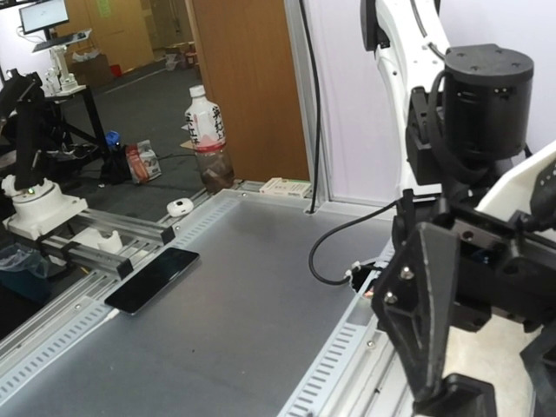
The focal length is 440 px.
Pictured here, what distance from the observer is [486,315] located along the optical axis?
23.8cm

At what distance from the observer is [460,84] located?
246 mm

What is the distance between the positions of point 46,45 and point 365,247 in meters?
3.072

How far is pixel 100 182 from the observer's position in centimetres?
341.3

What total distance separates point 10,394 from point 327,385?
41.6 cm

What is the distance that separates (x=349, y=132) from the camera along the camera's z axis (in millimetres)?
777

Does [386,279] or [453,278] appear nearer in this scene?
[453,278]

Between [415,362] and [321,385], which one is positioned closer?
[415,362]

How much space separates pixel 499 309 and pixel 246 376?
33.6 cm

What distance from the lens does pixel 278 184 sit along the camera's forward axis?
0.938 meters

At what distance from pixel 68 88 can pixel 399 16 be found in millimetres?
2944

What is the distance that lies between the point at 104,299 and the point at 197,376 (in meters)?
0.252

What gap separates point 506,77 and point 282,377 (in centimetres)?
39.4

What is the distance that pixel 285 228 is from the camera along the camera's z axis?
78.8 cm

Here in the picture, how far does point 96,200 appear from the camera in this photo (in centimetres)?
307.8

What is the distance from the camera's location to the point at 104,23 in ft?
19.766

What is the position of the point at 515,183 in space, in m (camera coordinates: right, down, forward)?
(0.120, -0.012, 0.204)

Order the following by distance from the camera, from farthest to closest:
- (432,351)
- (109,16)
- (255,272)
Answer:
1. (109,16)
2. (255,272)
3. (432,351)

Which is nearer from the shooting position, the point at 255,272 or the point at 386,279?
the point at 386,279

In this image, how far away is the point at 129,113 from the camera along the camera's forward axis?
16.332 feet

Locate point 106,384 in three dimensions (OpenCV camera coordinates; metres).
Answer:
(-0.210, 0.221, 0.516)

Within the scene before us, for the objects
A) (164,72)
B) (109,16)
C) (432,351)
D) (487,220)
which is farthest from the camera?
(164,72)

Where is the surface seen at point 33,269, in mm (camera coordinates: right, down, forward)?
(-1176, 298, 2001)
